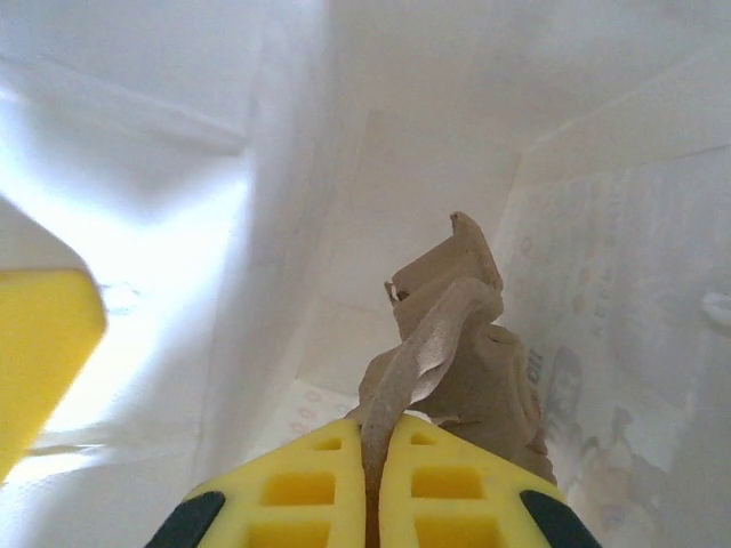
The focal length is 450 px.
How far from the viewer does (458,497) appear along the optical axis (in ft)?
0.237

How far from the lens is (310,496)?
72 millimetres

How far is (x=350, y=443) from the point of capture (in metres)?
0.080

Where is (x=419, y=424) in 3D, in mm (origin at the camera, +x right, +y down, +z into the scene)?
(10, 29, 87)

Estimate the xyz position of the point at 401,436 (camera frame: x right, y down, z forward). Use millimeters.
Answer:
(6, 30, 82)

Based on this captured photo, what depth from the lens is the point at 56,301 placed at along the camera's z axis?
8.2cm

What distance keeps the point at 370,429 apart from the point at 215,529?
3.4cm

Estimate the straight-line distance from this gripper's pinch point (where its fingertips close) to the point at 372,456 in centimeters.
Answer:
1.6

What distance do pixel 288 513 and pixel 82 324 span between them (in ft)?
0.194

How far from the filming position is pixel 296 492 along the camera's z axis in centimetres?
7.2

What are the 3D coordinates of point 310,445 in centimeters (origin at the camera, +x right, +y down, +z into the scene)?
(-1.0, 3.1, 7.9)

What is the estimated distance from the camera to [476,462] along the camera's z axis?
0.234 feet

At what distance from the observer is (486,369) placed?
120 mm

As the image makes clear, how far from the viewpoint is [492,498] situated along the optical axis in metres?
0.062

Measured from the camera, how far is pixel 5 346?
71mm

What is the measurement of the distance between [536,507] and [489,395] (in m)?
0.062
